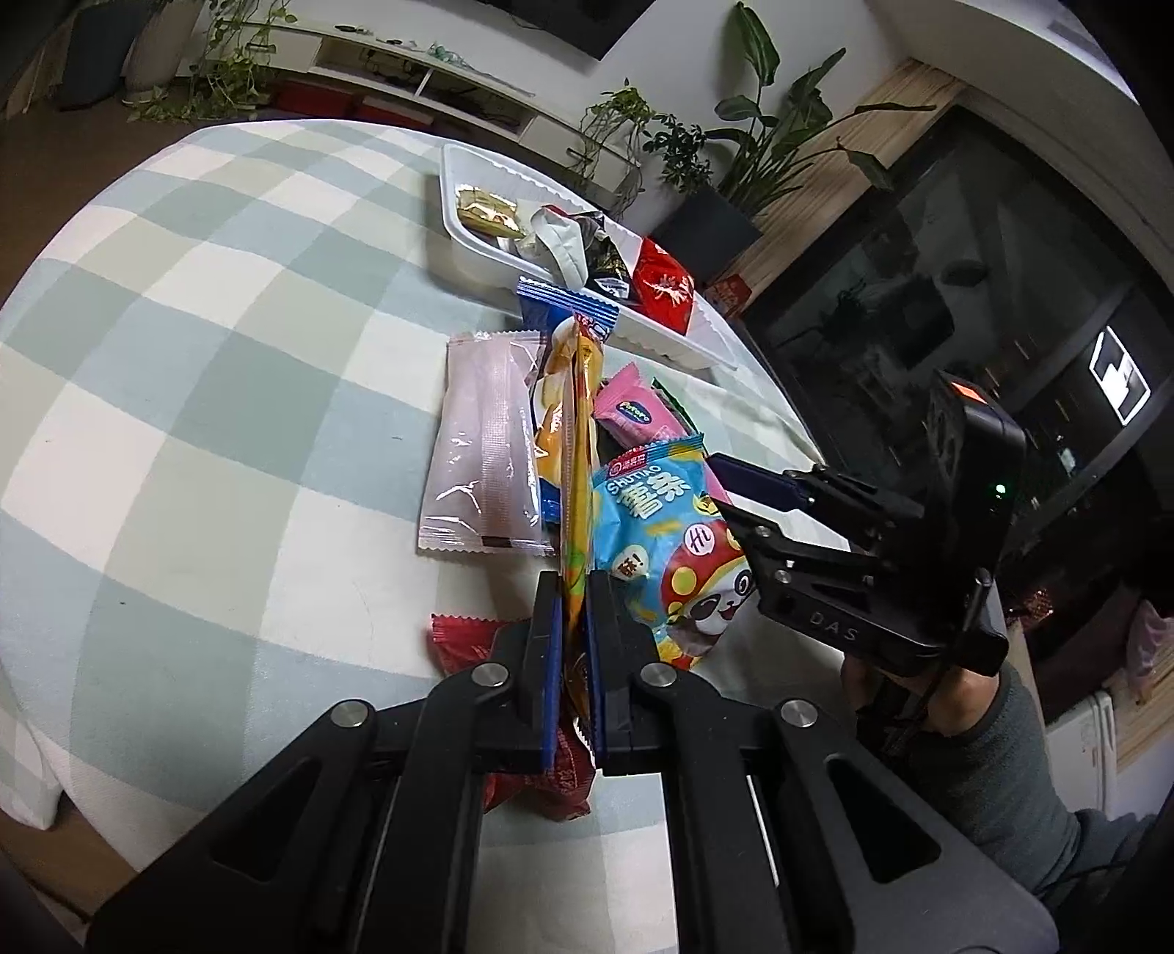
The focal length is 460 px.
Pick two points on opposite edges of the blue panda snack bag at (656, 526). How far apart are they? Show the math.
Actual size ≈ 8.4 cm
Endpoints: (628, 451), (704, 655)
Apparent size = √((704 − 628)² + (655 − 451)²) = 218 px
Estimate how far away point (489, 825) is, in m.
0.102
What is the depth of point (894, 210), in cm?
204.7
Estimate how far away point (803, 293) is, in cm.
258.4
